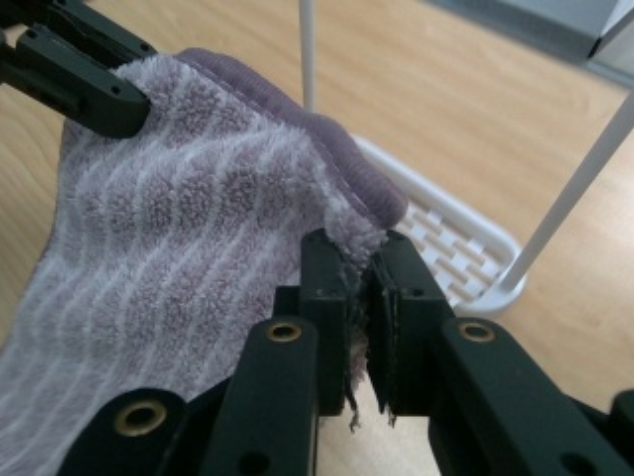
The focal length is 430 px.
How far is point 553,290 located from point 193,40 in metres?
0.377

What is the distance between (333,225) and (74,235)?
0.115m

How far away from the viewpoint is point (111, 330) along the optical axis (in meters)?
0.157

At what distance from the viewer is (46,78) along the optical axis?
0.138 metres

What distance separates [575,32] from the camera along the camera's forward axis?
1.414 metres

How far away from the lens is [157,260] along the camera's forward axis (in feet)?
0.476

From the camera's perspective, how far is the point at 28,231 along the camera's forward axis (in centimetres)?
28.4

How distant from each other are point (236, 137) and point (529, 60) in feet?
1.192

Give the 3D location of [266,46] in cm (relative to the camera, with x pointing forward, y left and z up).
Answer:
(40.5, 4.8, 18.1)

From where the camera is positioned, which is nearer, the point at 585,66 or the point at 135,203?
the point at 135,203

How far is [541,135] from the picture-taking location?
0.330m

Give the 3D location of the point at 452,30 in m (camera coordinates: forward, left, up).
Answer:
(0.417, -0.132, 0.201)

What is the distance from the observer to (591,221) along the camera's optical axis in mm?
282

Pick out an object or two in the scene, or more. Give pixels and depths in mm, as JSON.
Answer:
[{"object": "towel", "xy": [173, 229], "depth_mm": 140}]

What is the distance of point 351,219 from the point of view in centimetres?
9.7

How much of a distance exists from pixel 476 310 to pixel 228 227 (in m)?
0.156

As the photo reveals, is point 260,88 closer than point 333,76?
Yes

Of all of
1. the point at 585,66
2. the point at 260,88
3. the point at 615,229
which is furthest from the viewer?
the point at 585,66
